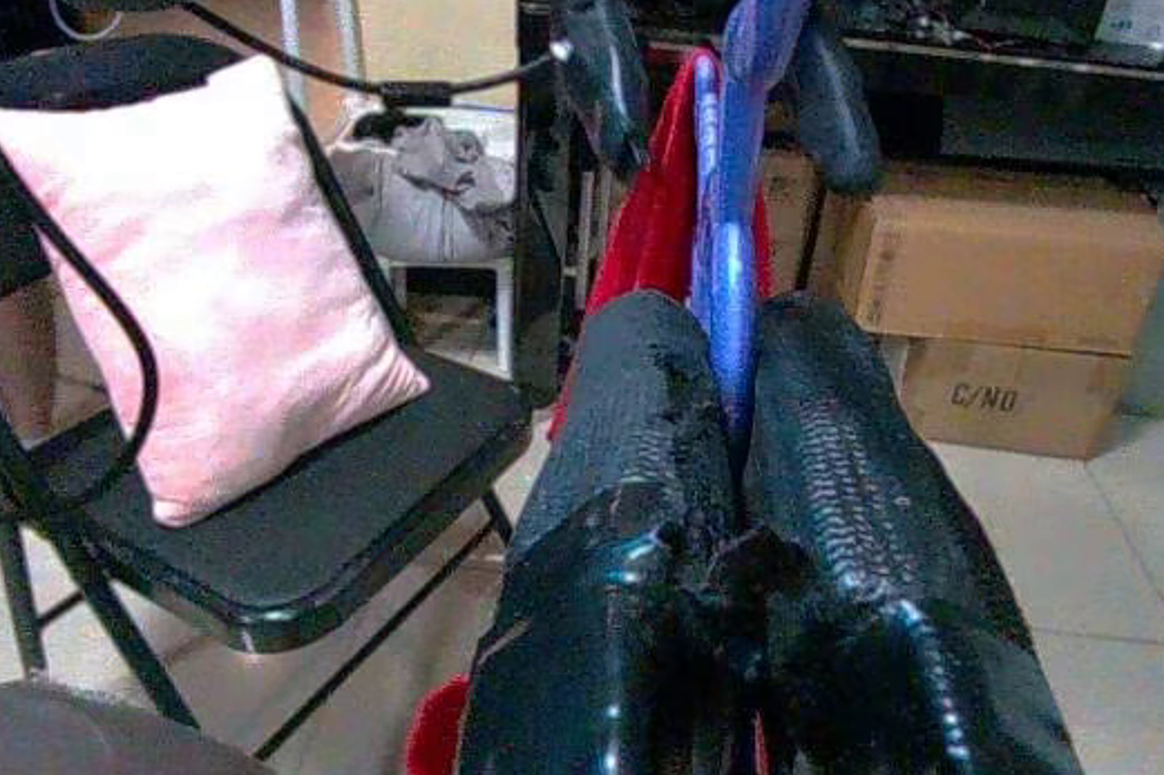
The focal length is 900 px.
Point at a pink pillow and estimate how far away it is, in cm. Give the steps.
Location: (188, 195)
Edges: (143, 103), (294, 458)
Apparent size = sqrt((294 - 143)**2 + (458 - 103)**2) = 386 px
Real size ~ 35.0 cm
Depth = focal length * real size / apparent size = 900 * 35.0 / 386 = 81.6 cm
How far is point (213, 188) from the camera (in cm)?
81.2
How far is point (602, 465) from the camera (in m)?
0.064
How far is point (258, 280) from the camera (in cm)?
82.0
